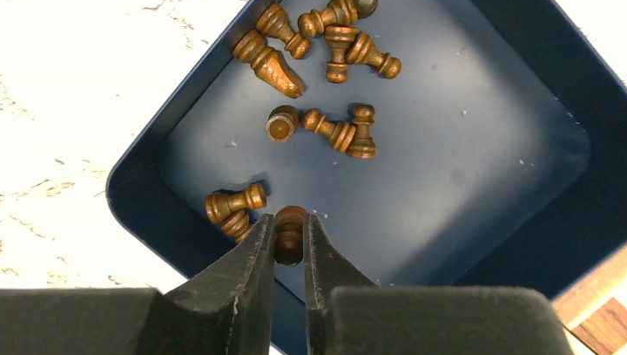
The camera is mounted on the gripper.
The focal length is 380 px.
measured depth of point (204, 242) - 7.9 inches
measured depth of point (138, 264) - 9.2 inches
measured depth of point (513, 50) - 7.6 inches
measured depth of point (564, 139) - 8.1 inches
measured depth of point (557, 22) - 5.6 inches
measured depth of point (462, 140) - 8.2 inches
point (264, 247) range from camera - 4.2 inches
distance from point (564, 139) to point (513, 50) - 2.3 inches
